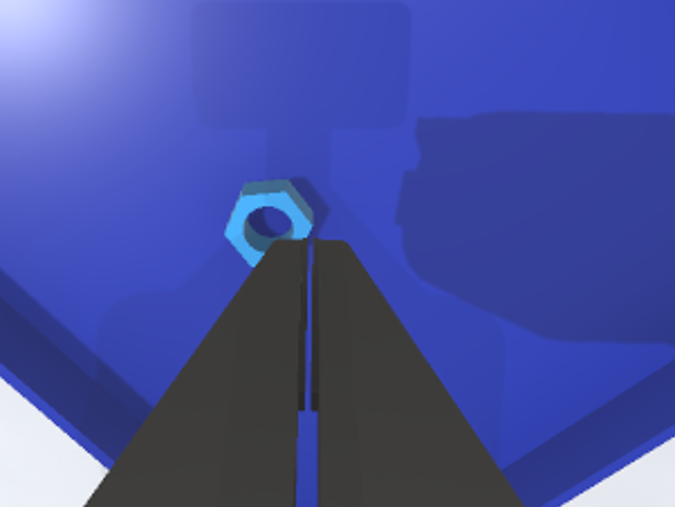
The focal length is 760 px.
Is the distance from the camera to the spot at (438, 306) smaller than the distance from the camera to the tray near (355, 37)? Return a boolean.

False

depth from camera for the nut near (267, 196)

18.6 cm

For this image, determine the depth of the spot at (149, 384).

22.0 cm

Looking at this photo, what's the depth of the spot at (451, 232)?

20.2 cm

Not the pixel distance, the real one: how far is the tray near (355, 37) from the nut near (267, 196)?

4.4 cm

how far past the spot at (135, 128) is the spot at (615, 411), depth-wise

3.1 cm

Give the depth of the spot at (599, 81) relative to the camera.

18.6 cm

Between the spot at (176, 180) and the spot at (135, 128), how far is it?

1.7 cm

